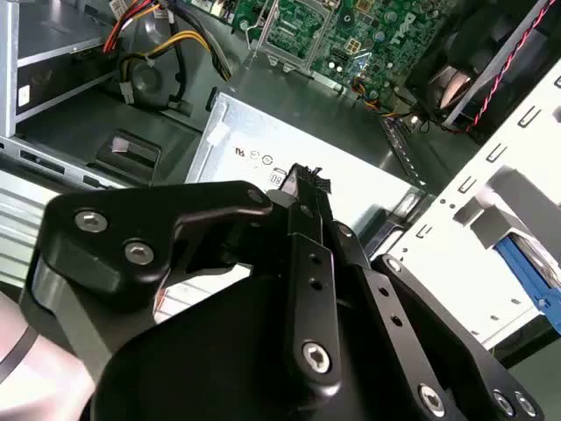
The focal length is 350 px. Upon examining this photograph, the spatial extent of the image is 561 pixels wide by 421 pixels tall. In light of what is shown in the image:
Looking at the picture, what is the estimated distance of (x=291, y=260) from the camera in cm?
8.8

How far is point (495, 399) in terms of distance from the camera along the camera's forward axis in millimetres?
74

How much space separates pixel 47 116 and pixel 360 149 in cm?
23.4

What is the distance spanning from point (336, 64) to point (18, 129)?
24.8cm

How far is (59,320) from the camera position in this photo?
0.072 meters

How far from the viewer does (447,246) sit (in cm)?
43.4

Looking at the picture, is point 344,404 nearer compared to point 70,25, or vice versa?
point 344,404

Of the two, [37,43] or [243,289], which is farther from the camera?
[37,43]

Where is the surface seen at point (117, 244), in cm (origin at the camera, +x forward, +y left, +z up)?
(7.0, 3.3, -0.7)

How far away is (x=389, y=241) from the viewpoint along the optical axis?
0.222m

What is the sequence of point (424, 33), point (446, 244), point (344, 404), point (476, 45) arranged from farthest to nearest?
point (446, 244), point (424, 33), point (476, 45), point (344, 404)

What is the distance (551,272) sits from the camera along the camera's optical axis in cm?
32.4

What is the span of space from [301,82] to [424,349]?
9.53 inches

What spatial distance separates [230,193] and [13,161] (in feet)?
0.604

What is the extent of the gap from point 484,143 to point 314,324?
0.533 ft

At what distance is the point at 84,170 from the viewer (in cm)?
21.2

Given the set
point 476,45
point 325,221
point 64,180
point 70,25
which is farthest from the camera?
point 70,25

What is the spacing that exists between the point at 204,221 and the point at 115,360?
4.4 centimetres

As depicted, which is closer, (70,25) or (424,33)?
(70,25)

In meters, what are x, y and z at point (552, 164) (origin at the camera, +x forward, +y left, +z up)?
(0.359, -0.286, 0.046)

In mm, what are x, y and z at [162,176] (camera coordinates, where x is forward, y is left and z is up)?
(267, 90, 25)

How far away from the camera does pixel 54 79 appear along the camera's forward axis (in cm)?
23.6

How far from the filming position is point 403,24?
28.6 centimetres
